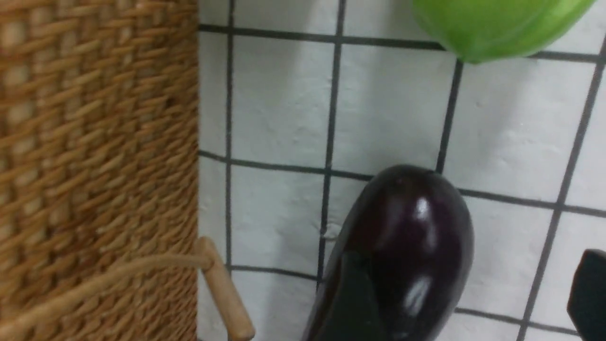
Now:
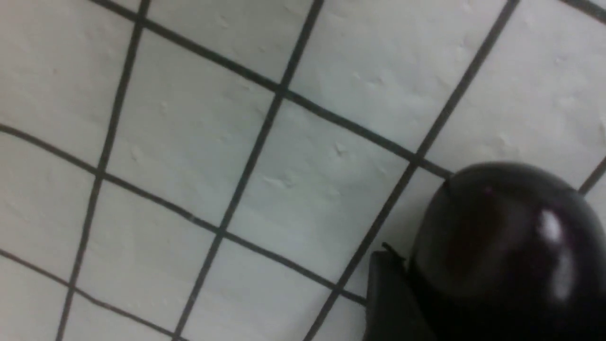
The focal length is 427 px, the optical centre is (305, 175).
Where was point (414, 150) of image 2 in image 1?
[517, 317]
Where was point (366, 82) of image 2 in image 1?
[470, 285]
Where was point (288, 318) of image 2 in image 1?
out of view
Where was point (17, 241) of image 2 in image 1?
out of view
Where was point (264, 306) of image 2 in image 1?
out of view
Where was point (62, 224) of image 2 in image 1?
out of view
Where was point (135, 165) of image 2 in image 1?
out of view
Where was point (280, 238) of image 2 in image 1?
out of view
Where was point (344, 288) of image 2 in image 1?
on the gripper
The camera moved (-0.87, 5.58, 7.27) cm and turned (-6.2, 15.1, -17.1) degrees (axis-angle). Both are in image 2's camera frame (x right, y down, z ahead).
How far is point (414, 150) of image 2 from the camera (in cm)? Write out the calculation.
Same point in image 1: (517, 317)
Lens distortion: small
With the camera's turn undone = (517, 317) rotated by (6.2, -15.1, 17.1) degrees = (349, 293)
Shift in y = 293 − 150 = 143 px
Pixels from centre = 293 − 175 = 118 px
Depth = (focal length × move down − pixels from centre × move ahead) / shift = (427 × 5.58 − 118 × 7.27) / 143 = (2382.66 − 857.86) / 143 = 1524.8 / 143 = 10.7 cm
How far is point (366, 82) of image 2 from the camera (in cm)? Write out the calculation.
Same point in image 1: (470, 285)
Lens distortion: small
With the camera's turn undone = (470, 285) rotated by (6.2, -15.1, 17.1) degrees = (320, 257)
Shift in y = 257 − 82 = 175 px
Pixels from centre = 257 − 175 = 82 px
Depth = (focal length × move down − pixels from centre × move ahead) / shift = (427 × 5.58 − 82 × 7.27) / 175 = (2382.66 − 596.14) / 175 = 1786.52 / 175 = 10.2 cm
